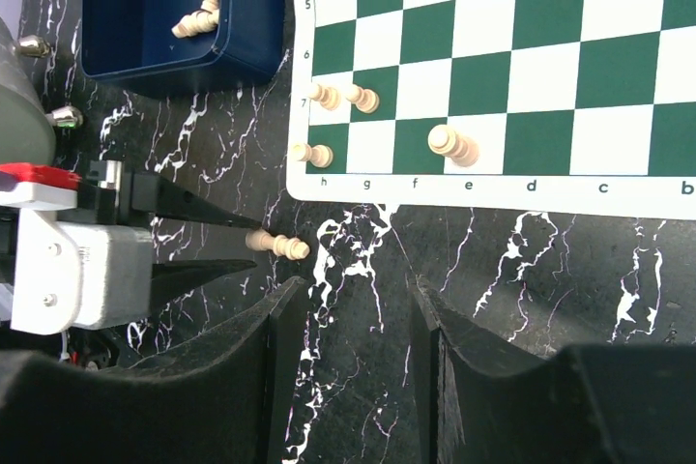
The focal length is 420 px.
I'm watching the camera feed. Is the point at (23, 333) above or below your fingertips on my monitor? In the picture, the point at (23, 333) is below the fingertips.
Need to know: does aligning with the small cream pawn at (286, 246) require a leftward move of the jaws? Yes
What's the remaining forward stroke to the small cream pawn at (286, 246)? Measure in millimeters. Roughly 115 millimeters ahead of the tips.
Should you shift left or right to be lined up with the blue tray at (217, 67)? That's left.
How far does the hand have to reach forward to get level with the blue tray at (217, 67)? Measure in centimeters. About 21.3 centimeters, forward only.
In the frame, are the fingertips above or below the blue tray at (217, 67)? In the frame, the fingertips are below the blue tray at (217, 67).
